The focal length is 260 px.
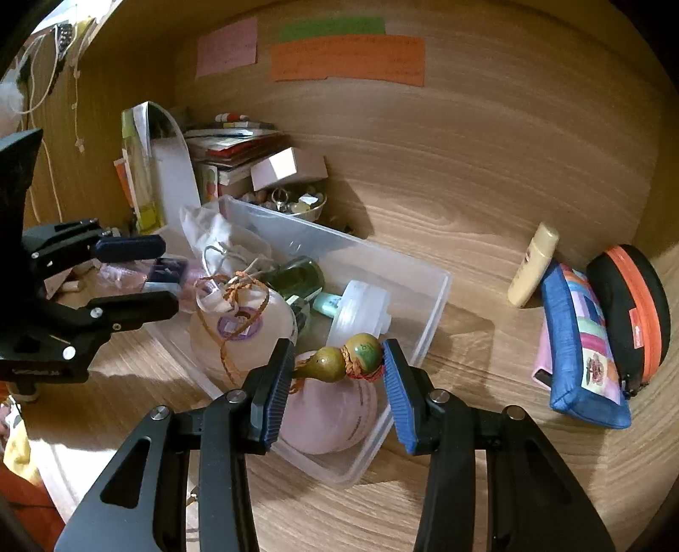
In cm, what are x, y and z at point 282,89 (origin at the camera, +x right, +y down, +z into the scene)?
(-7.4, -26.6, 28.5)

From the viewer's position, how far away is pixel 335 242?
0.227 metres

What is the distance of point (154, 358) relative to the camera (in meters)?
0.193

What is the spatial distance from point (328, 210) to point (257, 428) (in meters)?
0.333

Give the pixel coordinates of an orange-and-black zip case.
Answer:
(632, 306)

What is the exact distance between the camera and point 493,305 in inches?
10.26

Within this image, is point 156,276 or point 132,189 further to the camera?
point 132,189

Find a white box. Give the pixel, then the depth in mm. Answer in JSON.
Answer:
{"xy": [289, 168], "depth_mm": 275}

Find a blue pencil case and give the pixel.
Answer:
[582,340]

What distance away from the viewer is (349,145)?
0.299 m

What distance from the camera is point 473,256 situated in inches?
11.97

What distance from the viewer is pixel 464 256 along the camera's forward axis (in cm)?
31.0

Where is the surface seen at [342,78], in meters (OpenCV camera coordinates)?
(0.008, -0.247, 0.248)

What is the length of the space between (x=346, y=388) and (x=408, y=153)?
0.870ft

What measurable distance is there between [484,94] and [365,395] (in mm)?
298

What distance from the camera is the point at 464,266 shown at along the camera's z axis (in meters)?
0.314

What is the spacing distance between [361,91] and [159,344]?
0.351 m

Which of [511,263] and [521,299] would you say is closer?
[521,299]

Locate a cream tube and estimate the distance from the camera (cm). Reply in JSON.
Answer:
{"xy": [533, 272], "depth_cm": 22.3}

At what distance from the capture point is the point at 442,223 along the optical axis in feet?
0.990

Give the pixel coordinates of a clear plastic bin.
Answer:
(441, 289)

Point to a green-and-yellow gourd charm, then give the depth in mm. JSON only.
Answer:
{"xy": [348, 359], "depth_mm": 111}

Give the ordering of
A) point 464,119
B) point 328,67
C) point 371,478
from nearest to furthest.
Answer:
point 371,478, point 464,119, point 328,67
